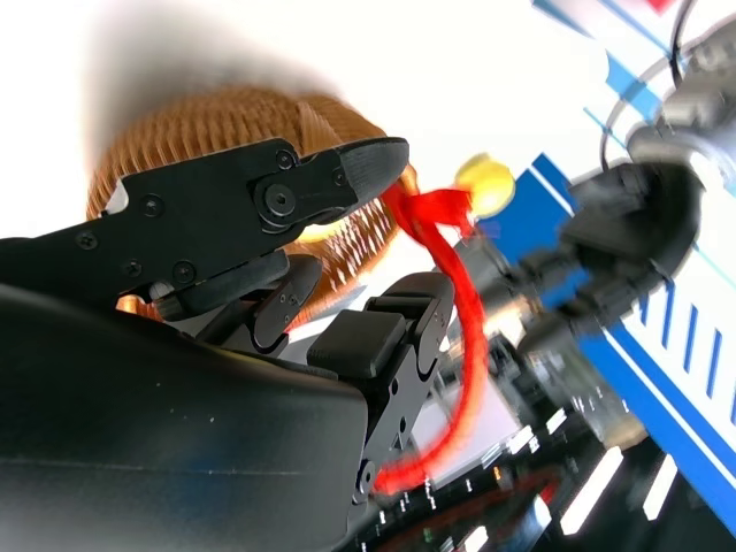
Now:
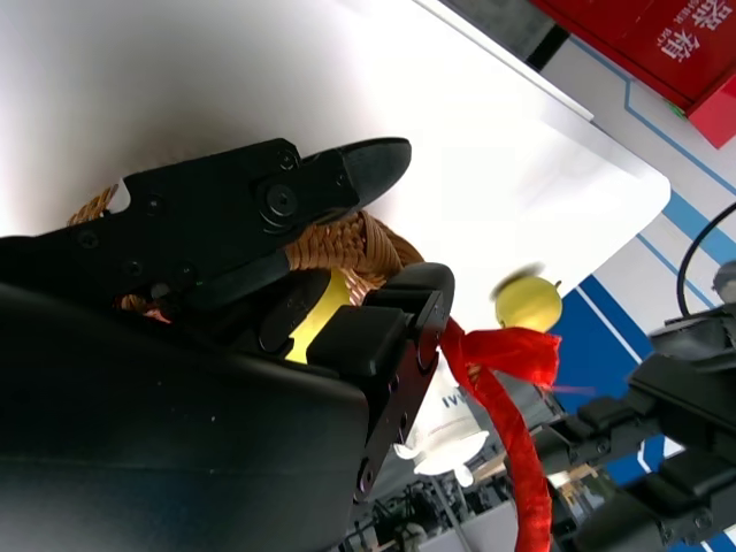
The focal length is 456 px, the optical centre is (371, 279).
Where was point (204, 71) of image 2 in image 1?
out of view
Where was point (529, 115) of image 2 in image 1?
out of view
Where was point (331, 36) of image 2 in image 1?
out of view
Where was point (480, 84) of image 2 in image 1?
out of view
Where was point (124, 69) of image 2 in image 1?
out of view
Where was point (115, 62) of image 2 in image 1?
out of view
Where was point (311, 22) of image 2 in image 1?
out of view
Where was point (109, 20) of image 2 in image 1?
out of view
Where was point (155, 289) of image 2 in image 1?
on the gripper
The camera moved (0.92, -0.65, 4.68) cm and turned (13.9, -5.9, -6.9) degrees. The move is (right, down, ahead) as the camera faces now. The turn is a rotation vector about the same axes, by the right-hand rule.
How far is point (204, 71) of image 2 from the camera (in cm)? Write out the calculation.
Same point in image 1: out of view, so can't triangulate
Depth by eye ≈ 17.6 cm
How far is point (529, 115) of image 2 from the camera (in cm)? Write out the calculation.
Same point in image 1: out of view, so can't triangulate
Depth by eye ≈ 27.4 cm
